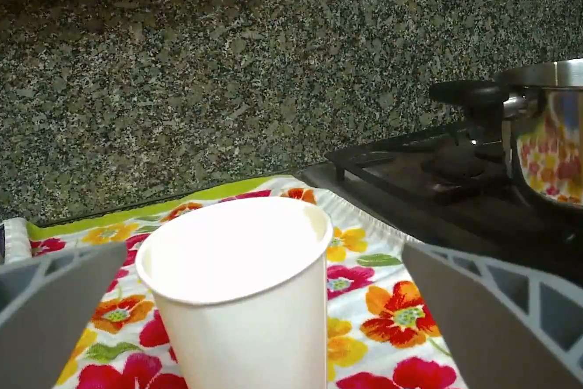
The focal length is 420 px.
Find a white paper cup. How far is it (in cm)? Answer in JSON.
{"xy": [233, 272], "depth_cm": 20.9}
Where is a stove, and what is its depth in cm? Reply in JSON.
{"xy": [436, 184], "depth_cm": 45.0}
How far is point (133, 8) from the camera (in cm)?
57.2
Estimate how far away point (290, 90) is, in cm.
65.1
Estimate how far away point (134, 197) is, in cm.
61.0
